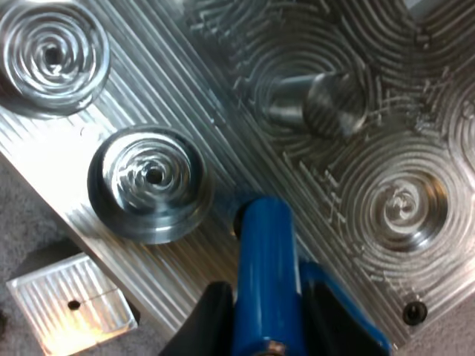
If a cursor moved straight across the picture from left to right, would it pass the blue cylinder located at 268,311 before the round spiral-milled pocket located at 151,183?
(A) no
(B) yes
A
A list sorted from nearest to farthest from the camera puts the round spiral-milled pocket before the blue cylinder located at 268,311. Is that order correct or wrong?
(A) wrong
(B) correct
A
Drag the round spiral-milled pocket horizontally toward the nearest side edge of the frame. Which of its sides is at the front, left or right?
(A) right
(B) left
B
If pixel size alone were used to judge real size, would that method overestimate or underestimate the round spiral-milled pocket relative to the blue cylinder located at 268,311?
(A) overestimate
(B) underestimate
B
